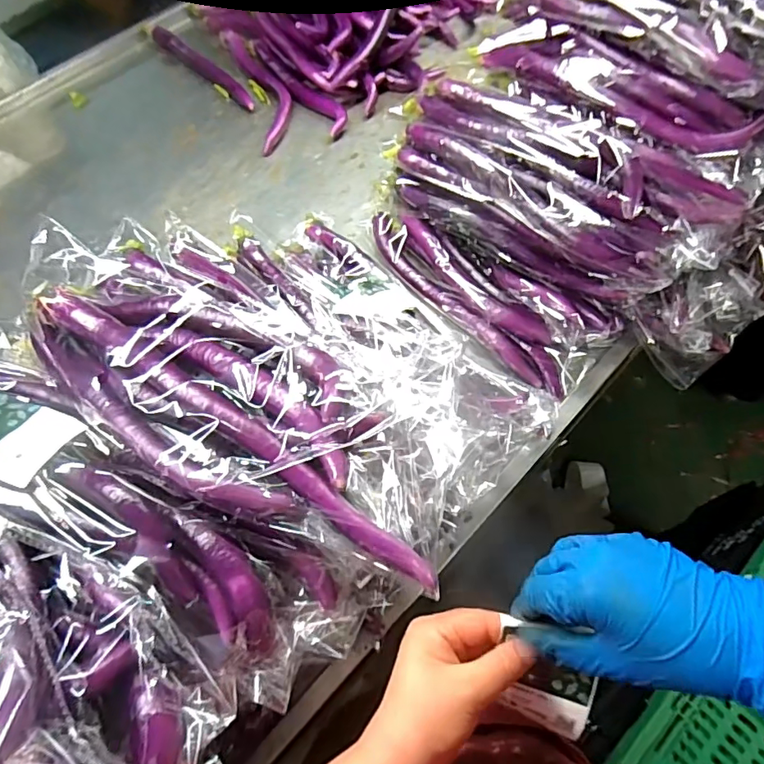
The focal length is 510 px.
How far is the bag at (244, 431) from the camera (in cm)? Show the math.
Opposite edges: (56, 225), (437, 596)
True size ≈ 39.4 cm
Size in pixels = √((437 − 56)² + (596 − 225)²) = 532 px
Depth = focal length × true size / size in pixels = 510 × 39.4 / 532 = 37.8 cm
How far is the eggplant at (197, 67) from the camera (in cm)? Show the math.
Opposite edges: (150, 28), (255, 105)
True size ≈ 24.1 cm
Size in pixels = √((255 − 150)² + (105 − 28)²) = 130 px
Depth = focal length × true size / size in pixels = 510 × 24.1 / 130 = 94.5 cm
